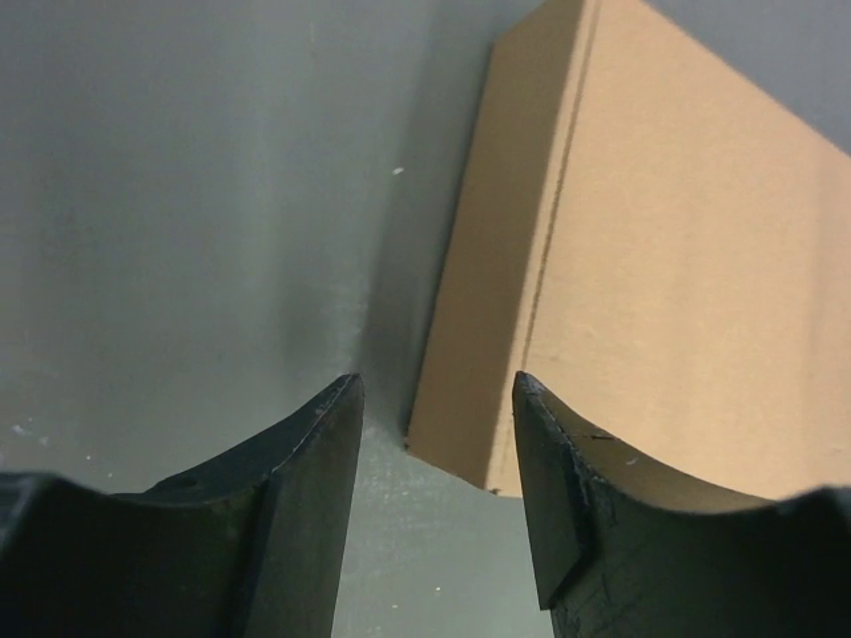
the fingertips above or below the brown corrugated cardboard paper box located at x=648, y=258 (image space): below
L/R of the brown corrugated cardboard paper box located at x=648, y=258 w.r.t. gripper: right
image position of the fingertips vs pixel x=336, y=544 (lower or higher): higher
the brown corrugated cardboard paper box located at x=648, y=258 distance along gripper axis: 6.3cm
